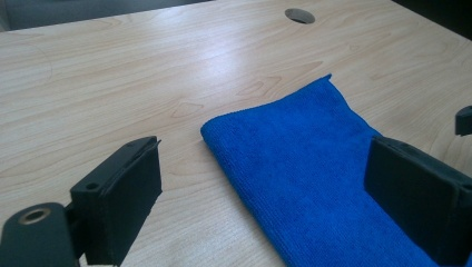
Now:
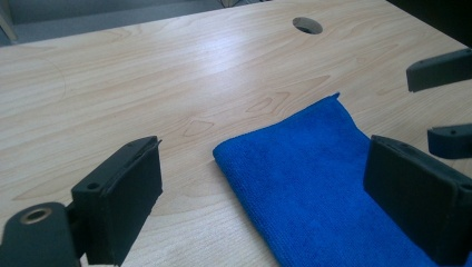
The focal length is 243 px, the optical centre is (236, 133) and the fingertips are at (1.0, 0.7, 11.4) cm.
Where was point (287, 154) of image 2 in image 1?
[278, 133]
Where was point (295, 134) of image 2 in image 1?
[286, 114]
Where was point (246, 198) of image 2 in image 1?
[234, 174]
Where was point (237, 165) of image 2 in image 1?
[225, 141]
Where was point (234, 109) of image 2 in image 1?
[224, 92]
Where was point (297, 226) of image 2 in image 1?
[288, 202]
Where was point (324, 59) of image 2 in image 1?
[316, 46]
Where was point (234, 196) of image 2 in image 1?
[222, 174]
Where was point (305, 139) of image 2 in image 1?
[297, 119]
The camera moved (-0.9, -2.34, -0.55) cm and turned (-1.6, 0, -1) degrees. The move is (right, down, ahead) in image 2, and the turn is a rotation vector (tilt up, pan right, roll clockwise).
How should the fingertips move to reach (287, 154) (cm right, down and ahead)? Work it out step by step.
In image 1: (278, 133)
Lens distortion: small
With the camera's turn undone = (278, 133) rotated by (1.6, 0, 1) degrees = (278, 127)
Shift in y = 127 - 154 = -27 px
Pixels from centre = 127 - 133 = -6 px
Depth = (focal length × move down - pixels from centre × move ahead) / shift = (243 × (-2.34) - (-6) × (-0.55)) / (-27) = (-568.62 - 3.3) / (-27) = -571.92 / (-27) = 21.2 cm
Right of the camera = (x - centre x) × depth / focal length = (287 - 236) × 21.2 / 243 = 4.4 cm
Down from the camera = (y - centre y) × depth / focal length = (154 - 133) × 21.2 / 243 = 1.8 cm
Offset = (right, down, depth) - fingertips = (4.4, 1.8, 21.2) - (1.0, 0.7, 11.4) = (3.4, 1.1, 9.8) cm
Is that point where the fingertips would close? no
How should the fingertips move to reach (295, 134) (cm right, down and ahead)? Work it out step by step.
In image 1: (286, 114)
Lens distortion: small
With the camera's turn undone = (286, 114) rotated by (1.6, 0, 1) degrees = (287, 108)
Shift in y = 108 - 134 = -26 px
Pixels from centre = 108 - 133 = -25 px
Depth = (focal length × move down - pixels from centre × move ahead) / shift = (243 × (-2.34) - (-25) × (-0.55)) / (-26) = (-568.62 - 13.75) / (-26) = -582.37 / (-26) = 22.4 cm
Right of the camera = (x - centre x) × depth / focal length = (295 - 236) × 22.4 / 243 = 5.4 cm
Down from the camera = (y - centre y) × depth / focal length = (134 - 133) × 22.4 / 243 = 0.1 cm
Offset = (right, down, depth) - fingertips = (5.4, 0.1, 22.4) - (1.0, 0.7, 11.4) = (4.4, -0.6, 11.0) cm
Is that point where the fingertips would close? no
